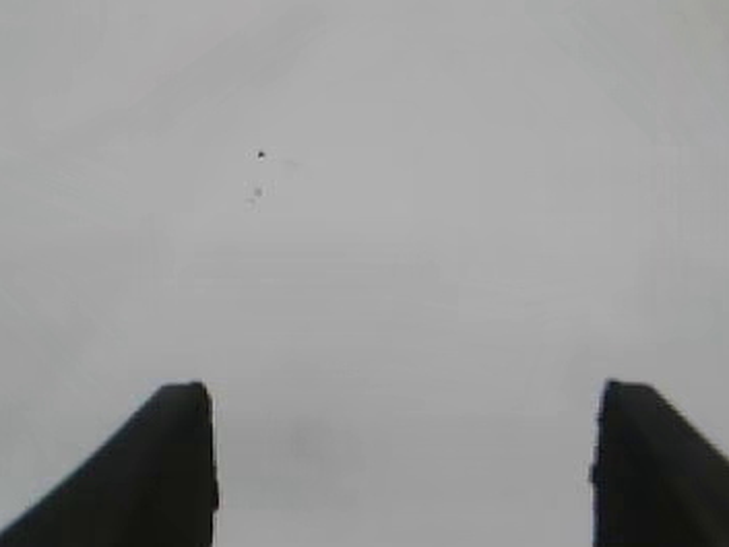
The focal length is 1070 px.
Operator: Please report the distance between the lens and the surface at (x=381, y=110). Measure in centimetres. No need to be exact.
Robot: approx. 45 cm
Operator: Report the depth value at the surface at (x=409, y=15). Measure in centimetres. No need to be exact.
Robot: approx. 48 cm
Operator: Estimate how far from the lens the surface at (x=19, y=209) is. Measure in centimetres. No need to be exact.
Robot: approx. 43 cm
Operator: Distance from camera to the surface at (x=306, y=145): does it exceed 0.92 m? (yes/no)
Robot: no
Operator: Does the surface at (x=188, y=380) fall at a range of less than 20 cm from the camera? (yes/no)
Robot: no
